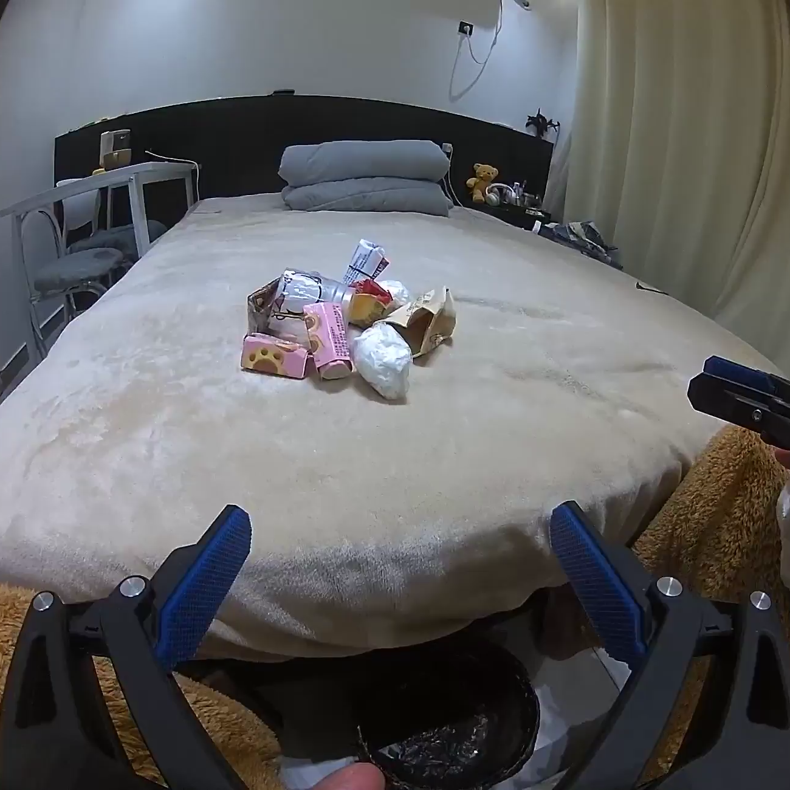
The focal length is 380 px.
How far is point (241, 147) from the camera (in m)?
1.46
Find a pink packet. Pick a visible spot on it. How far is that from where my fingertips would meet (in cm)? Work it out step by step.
Where the fingertips would meet: at (402, 503), depth: about 13.1 cm
Pink packet: at (324, 319), depth: about 30.2 cm
Ahead = object depth - fingertip depth = 30.2 - 13.1 = 17.1 cm
Right of the fingertips: about -6.5 cm
Down from the fingertips: about -10.7 cm
Distance = sqrt(ahead^2 + right^2 + down^2) = sqrt(17.1^2 + (-6.5)^2 + (-10.7)^2) = 21.2 cm
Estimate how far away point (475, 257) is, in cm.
74.1
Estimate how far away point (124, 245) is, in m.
1.15
